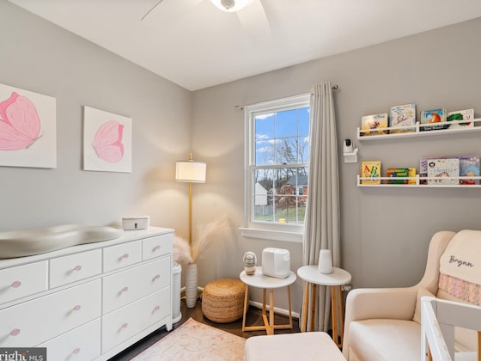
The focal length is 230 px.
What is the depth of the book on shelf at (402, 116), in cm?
181.4
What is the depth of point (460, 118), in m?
1.617
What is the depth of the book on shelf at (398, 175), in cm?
180.5
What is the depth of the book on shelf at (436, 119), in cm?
170.6
